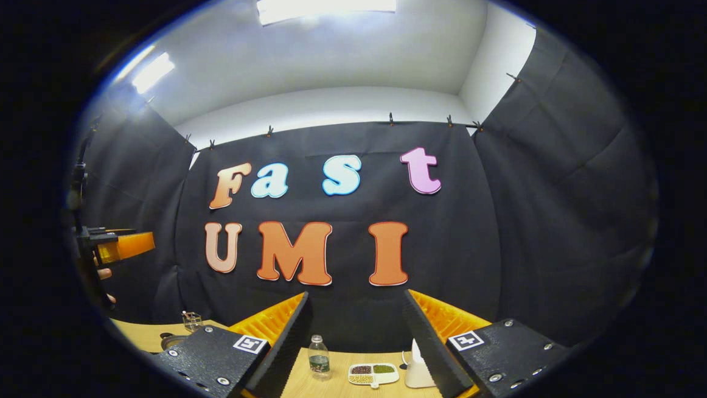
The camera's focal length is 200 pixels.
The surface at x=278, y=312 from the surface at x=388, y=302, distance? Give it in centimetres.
77.6 cm.
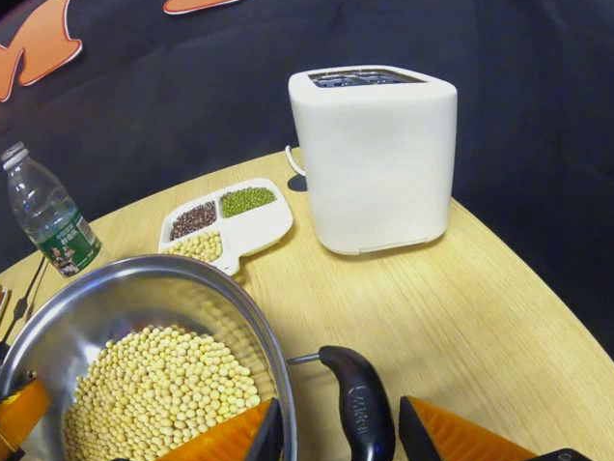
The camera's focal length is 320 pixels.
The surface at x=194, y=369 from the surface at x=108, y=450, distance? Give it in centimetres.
11.1 cm.
